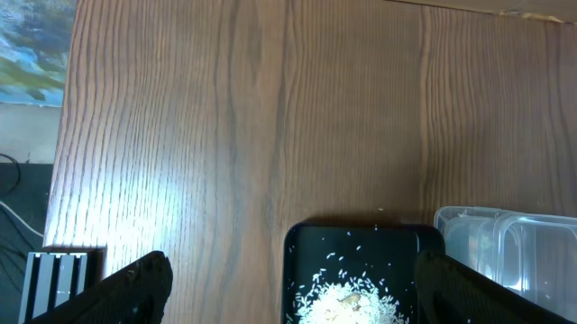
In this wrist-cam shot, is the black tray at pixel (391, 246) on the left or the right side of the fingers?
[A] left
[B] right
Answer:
[B] right
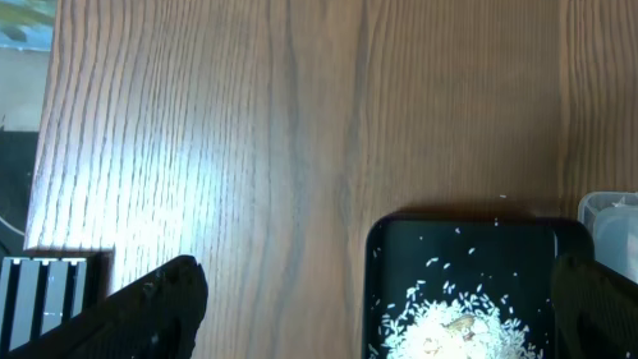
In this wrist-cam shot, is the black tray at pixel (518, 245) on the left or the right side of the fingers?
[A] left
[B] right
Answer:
[B] right
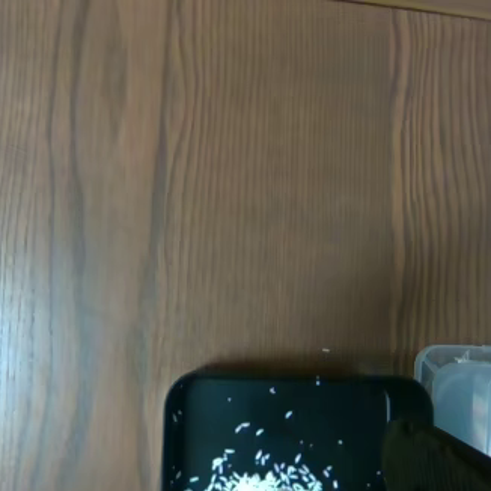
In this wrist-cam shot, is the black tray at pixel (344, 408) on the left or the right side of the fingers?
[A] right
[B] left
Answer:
[A] right
